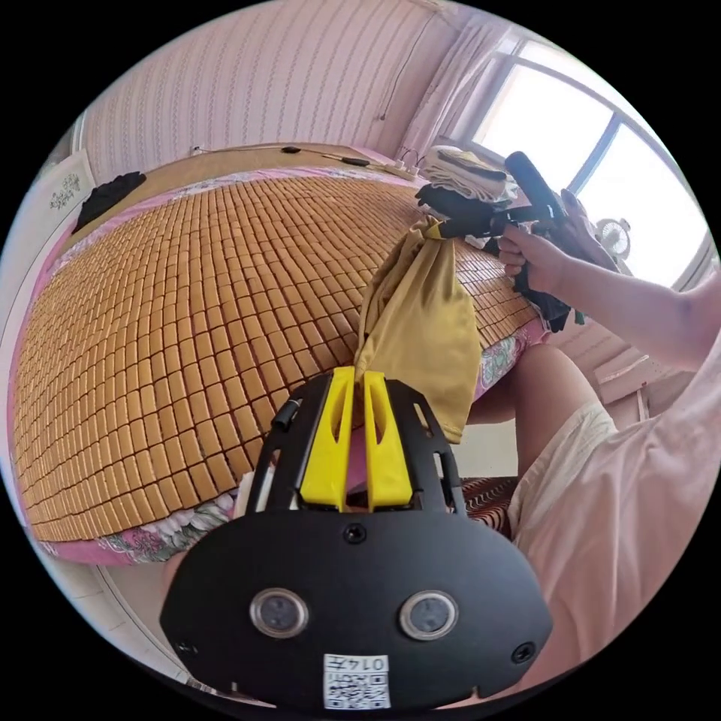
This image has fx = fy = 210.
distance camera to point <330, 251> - 37.0 cm
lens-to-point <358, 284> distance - 34.2 cm
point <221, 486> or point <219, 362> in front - point <221, 486>
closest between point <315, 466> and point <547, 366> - point <315, 466>
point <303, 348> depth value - 26.4 cm
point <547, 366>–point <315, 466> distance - 51.6 cm
